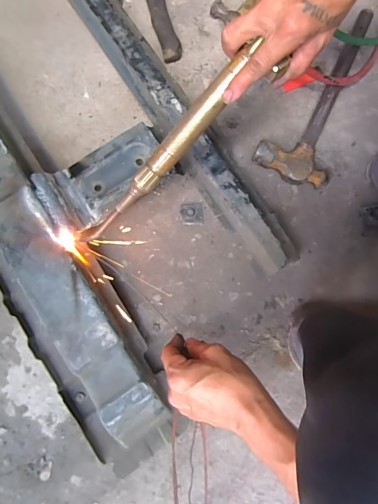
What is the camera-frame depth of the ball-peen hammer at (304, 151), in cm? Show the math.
Edge pixels: (365, 9), (315, 187)
Real span across the line of sight ≈ 31.2 cm
Span in pixels = sqrt((365 - 315)^2 + (187 - 9)^2) = 185 px
Focal length ≈ 360 px
Depth = focal length * real span / span in pixels = 360 * 31.2 / 185 = 60.7 cm
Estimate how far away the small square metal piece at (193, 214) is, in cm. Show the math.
Edge pixels: (179, 213), (203, 213)
Real span across the line of sight ≈ 3.7 cm
Span in pixels = 203 - 179 = 24 px
Depth = focal length * real span / span in pixels = 360 * 3.7 / 24 = 55.5 cm
